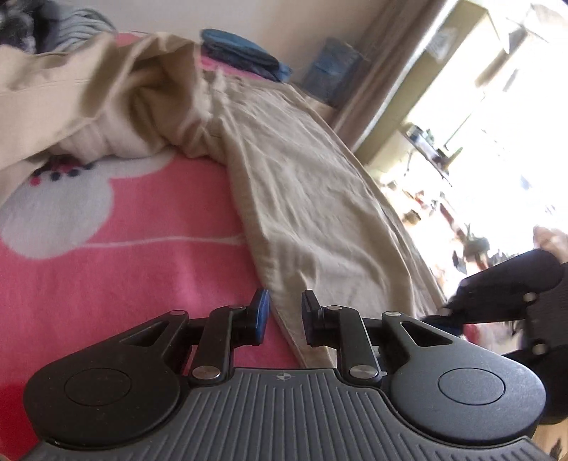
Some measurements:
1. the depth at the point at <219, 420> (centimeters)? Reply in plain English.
Roughly 4.5 cm.
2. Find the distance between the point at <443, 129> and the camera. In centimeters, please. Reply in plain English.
About 179.1 cm.
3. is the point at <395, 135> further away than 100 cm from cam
yes
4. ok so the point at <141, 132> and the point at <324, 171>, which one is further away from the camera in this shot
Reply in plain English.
The point at <324, 171> is further.
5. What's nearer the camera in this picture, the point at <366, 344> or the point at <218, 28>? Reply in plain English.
The point at <366, 344> is nearer.
